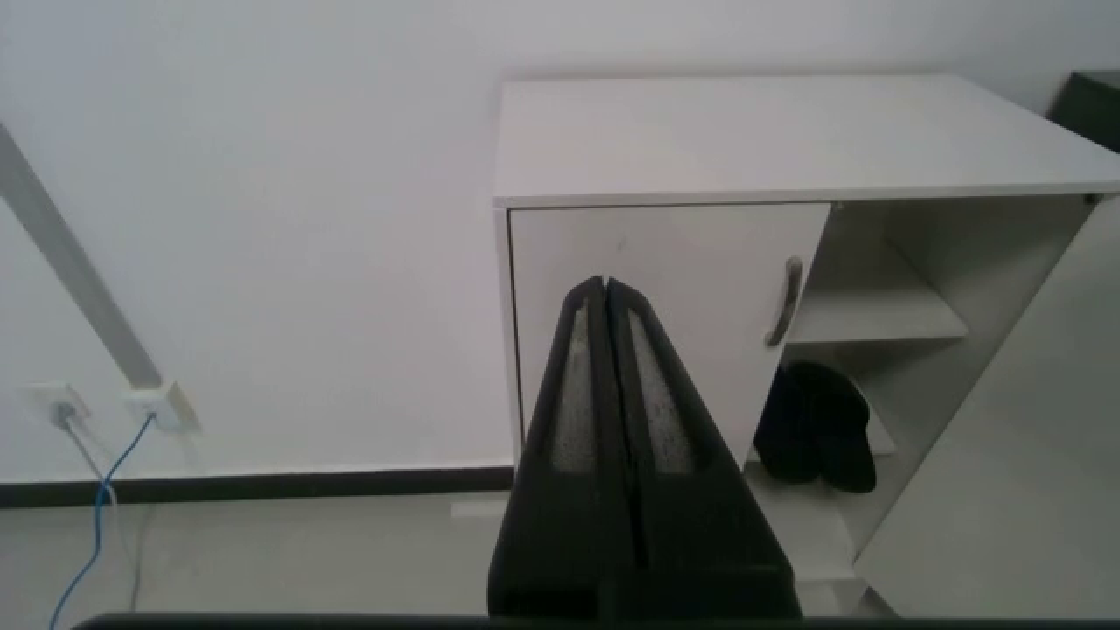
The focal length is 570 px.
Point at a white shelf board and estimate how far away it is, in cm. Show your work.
Location: (888, 137)
Edge pixels: (500, 145), (1074, 133)
Apparent span = √((1074 - 500)² + (145 - 133)²) = 574 px
Actual span ≈ 54.2 cm
Depth = focal length × actual span / apparent span = 570 × 54.2 / 574 = 53.8 cm
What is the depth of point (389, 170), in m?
0.723
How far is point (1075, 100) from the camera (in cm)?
69.0
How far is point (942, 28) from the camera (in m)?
0.656
